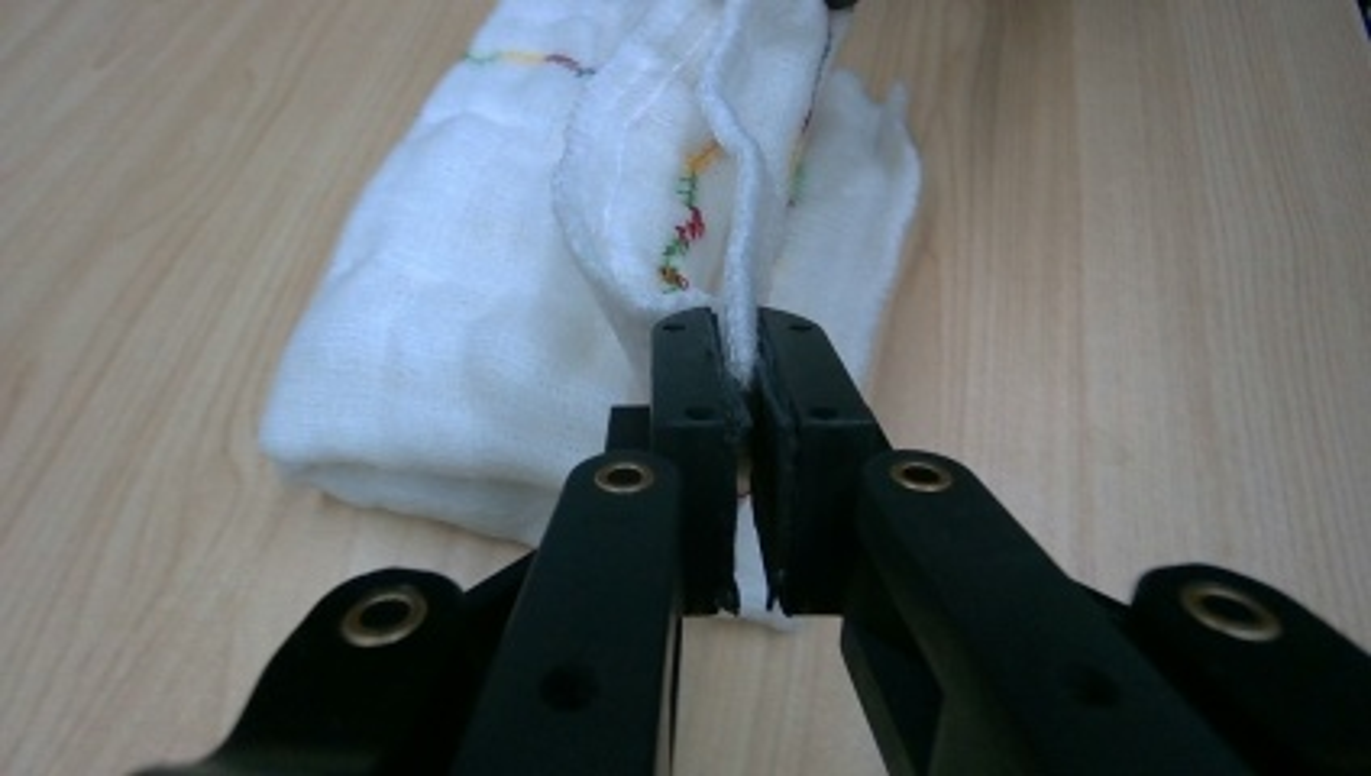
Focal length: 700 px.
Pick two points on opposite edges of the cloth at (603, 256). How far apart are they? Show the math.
True span: about 12.7 cm
Opposite edges: (369, 187), (877, 338)
Apparent span = sqrt((877 - 369)^2 + (338 - 187)^2) = 530 px
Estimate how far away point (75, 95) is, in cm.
24.8
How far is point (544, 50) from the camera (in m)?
0.182
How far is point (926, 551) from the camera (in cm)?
6.4
